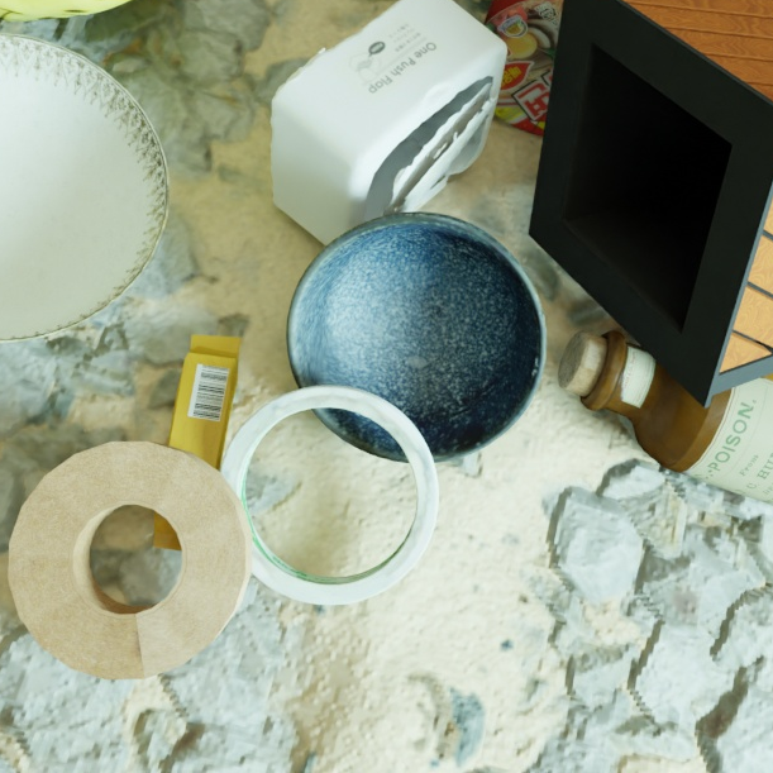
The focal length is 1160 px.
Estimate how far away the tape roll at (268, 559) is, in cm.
50.0
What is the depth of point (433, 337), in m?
0.50
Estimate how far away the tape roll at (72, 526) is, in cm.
47.2
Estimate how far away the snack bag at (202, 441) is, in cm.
51.3
